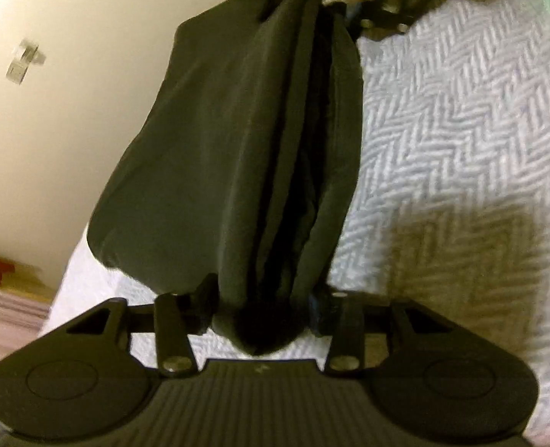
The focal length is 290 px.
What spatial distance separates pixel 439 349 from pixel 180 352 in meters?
0.070

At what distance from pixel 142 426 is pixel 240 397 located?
2.2cm

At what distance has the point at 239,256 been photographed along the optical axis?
0.124 metres

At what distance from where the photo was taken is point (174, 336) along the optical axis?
7.4 centimetres

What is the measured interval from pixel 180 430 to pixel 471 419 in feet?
0.194

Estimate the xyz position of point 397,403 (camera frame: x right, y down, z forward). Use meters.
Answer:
(0.027, 0.039, 0.049)

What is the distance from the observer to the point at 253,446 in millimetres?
41

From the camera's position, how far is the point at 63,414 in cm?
3.7

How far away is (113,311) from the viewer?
3.13 inches

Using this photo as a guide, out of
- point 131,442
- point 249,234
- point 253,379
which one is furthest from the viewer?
point 249,234

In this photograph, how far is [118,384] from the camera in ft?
0.168

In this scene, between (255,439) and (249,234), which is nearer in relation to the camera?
(255,439)

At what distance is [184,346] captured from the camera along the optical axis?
70 mm

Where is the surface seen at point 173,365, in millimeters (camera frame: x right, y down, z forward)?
(-25, 35, 62)

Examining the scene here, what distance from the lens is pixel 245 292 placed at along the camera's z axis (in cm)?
12.3

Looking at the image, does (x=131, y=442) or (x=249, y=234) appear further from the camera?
(x=249, y=234)

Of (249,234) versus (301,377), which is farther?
(249,234)

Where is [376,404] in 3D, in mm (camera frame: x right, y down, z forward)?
(22, 39, 50)

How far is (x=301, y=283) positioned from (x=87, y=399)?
0.101 metres

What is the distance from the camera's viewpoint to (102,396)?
0.046m

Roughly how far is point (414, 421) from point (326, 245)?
94 millimetres

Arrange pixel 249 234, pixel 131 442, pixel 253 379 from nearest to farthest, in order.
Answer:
pixel 131 442
pixel 253 379
pixel 249 234
